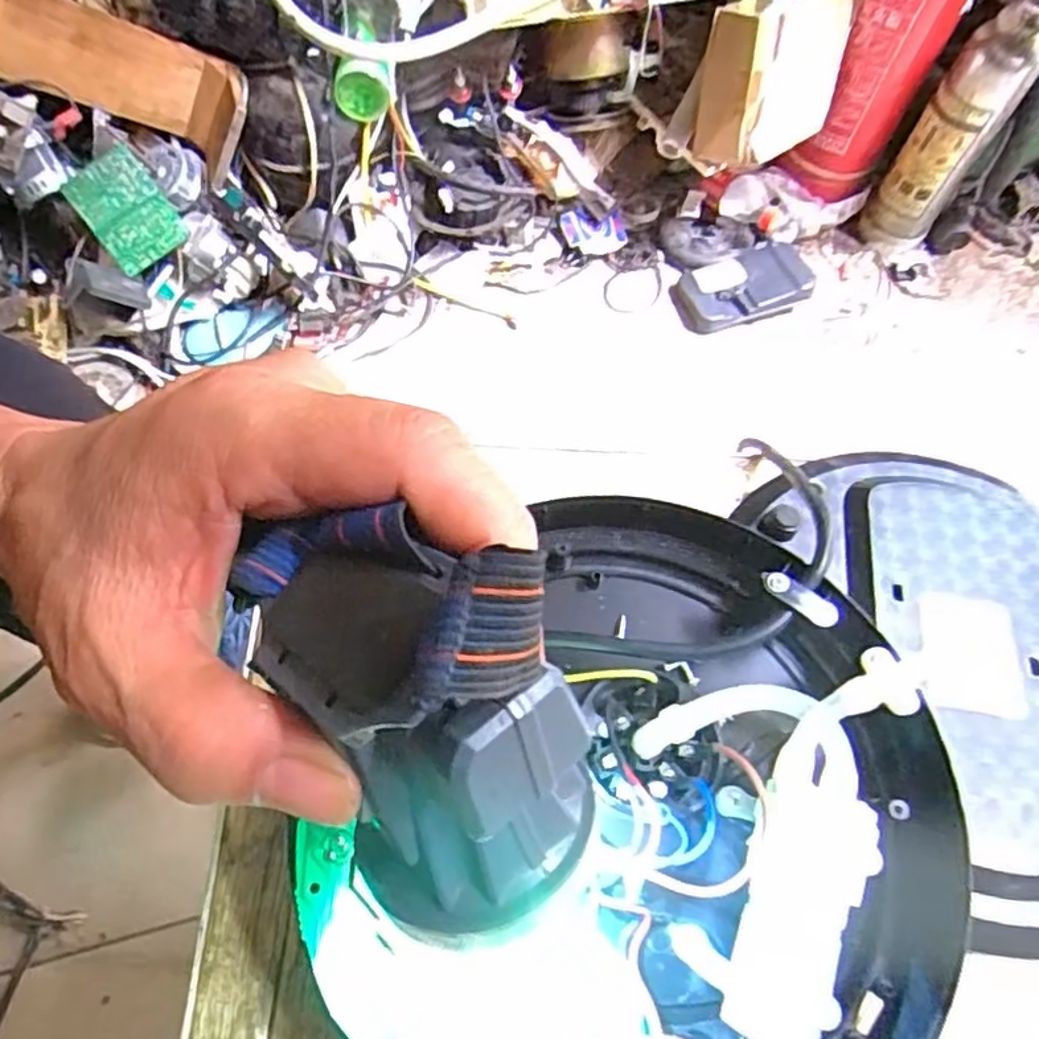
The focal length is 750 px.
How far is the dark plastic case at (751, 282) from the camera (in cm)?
104.0
